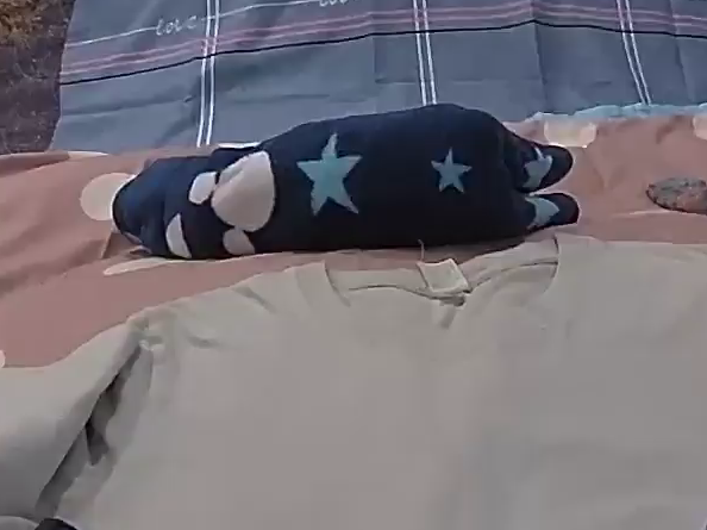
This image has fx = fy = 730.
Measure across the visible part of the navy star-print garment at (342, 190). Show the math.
Real size ≈ 9.4 cm
Edge pixels: (336, 119), (348, 247)
Size in pixels = √((348 − 336)² + (247 − 119)²) = 129 px
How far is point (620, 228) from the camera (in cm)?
50.9
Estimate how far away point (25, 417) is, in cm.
32.2
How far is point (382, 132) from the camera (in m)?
0.492
